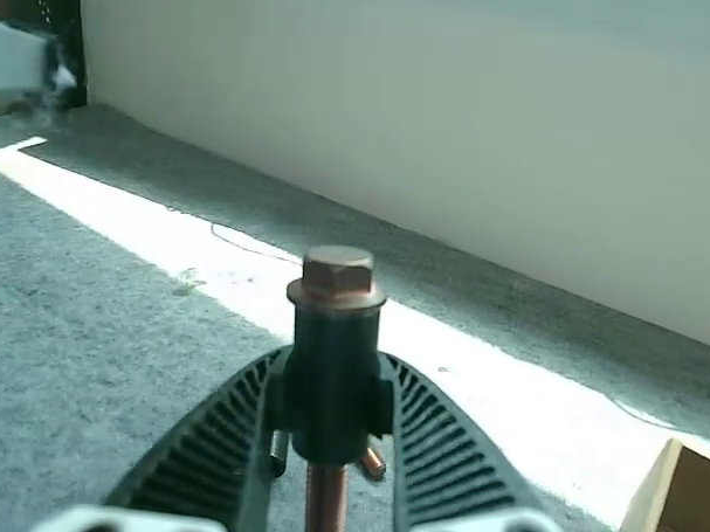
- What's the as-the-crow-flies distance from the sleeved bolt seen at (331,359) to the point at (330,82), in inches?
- It comes to 18.2 in.
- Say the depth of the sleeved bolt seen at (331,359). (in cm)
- I'd estimate 10.6 cm.
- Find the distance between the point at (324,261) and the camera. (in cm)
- It's about 10.5 cm away.
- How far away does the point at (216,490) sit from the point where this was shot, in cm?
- Roughly 8.1 cm.
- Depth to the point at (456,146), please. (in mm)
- Its depth is about 478 mm.
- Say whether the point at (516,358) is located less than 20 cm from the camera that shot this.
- No.
